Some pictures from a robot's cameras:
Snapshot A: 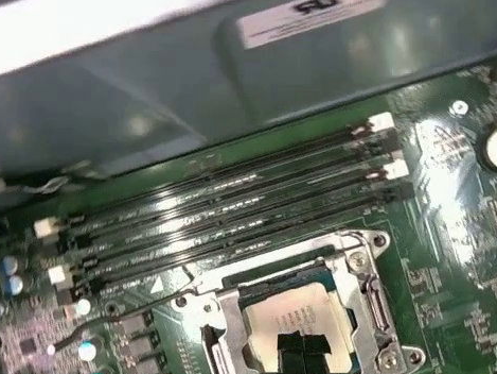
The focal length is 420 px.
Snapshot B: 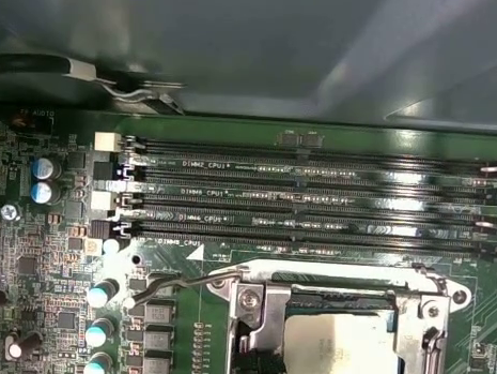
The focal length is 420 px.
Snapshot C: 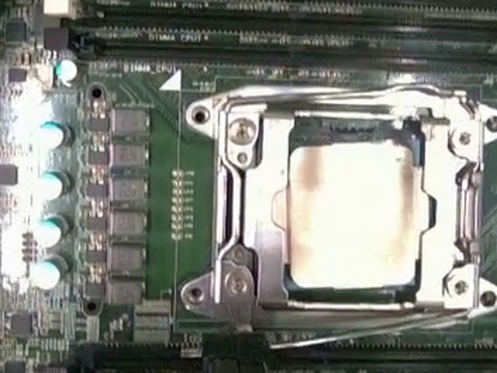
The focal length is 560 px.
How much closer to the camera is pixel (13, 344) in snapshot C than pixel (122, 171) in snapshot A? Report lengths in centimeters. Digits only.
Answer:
2.7
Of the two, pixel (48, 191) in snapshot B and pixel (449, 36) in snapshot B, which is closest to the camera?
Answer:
pixel (449, 36) in snapshot B
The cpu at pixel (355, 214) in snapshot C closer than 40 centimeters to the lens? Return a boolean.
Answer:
true
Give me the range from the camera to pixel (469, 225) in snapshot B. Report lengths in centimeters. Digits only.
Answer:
16.5
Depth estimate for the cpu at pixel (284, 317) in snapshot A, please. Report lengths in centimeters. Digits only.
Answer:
18.4
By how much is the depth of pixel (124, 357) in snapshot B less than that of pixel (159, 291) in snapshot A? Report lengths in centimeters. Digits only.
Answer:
3.3
